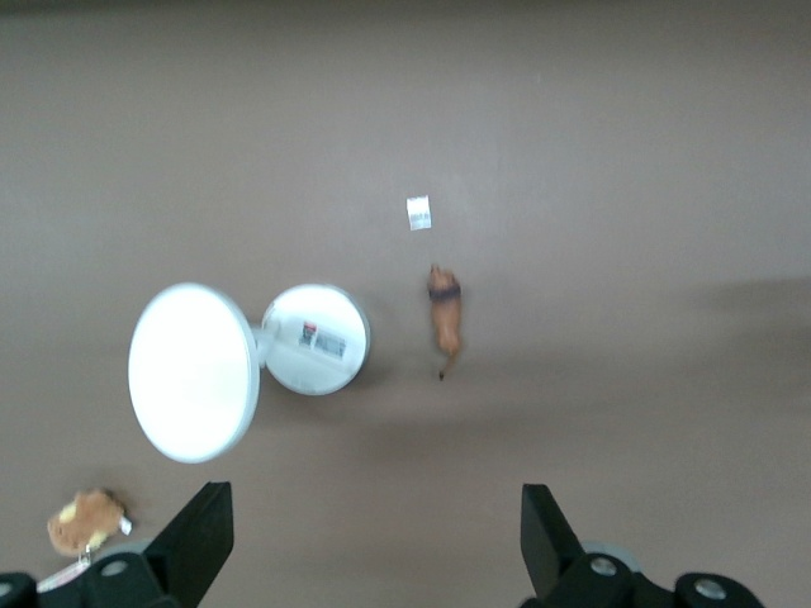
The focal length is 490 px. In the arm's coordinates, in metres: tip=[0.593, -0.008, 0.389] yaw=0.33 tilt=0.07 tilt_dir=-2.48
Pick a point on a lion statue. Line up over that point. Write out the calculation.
Lion statue: at (445, 319)
Spot straight below the gripper: (423, 325)
Error right in the picture: about 0.024 m
Error up in the picture: about 0.013 m
Picture right, in the arm's axes = (cos(yaw), sin(yaw)) = (cos(0.33), sin(0.33)) = (0.946, 0.324)
Picture up, in the arm's axes = (-sin(yaw), cos(yaw)) = (-0.324, 0.946)
Move = error right * picture right + error up * picture up = 0.024 * (0.946, 0.324) + 0.013 * (-0.324, 0.946) = (0.018, 0.020) m
New position = tip + move = (0.593, -0.008) + (0.018, 0.020) = (0.611, 0.012) m
Distance to move = sqrt(0.018^2 + 0.020^2) = 0.027 m
Lined up to begin with (within 0.02 m)? 0.027 >= 0.02, so no
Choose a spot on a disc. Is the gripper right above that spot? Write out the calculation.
Disc: at (193, 370)
Spot straight below the gripper: (423, 325)
Error right in the picture: about -0.144 m
Error up in the picture: about 0.006 m, after correcting for the viewing angle (in raw pixels, the point is below the landing spot)
Picture right, in the arm's axes = (cos(yaw), sin(yaw)) = (cos(0.33), sin(0.33)) = (0.946, 0.324)
Picture up, in the arm's axes = (-sin(yaw), cos(yaw)) = (-0.324, 0.946)
Move = error right * picture right + error up * picture up = -0.144 * (0.946, 0.324) + 0.006 * (-0.324, 0.946) = (-0.138, -0.041) m
New position = tip + move = (0.593, -0.008) + (-0.138, -0.041) = (0.455, -0.049) m
Distance to move = sqrt((-0.138)^2 + (-0.041)^2) = 0.144 m
Lined up (within 0.02 m)? 0.144 >= 0.02, so no
